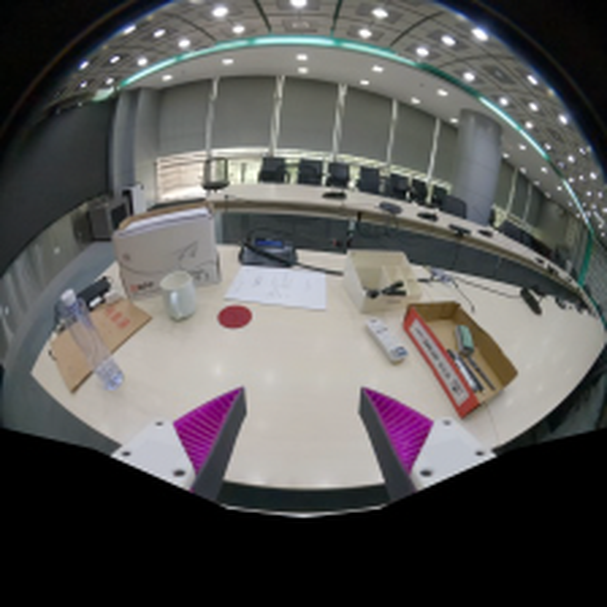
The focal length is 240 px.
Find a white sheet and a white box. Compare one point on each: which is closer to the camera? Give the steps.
White sheet: pixel (280, 285), depth ~ 73.7 cm
White box: pixel (163, 250), depth ~ 56.3 cm
Depths: 56.3 < 73.7
Closer to the camera: white box
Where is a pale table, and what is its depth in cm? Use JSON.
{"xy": [299, 367], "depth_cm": 49.6}
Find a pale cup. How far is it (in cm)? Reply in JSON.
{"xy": [180, 294], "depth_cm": 52.0}
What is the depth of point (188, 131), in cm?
355.4
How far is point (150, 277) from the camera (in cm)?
58.8
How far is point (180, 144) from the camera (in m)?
3.699
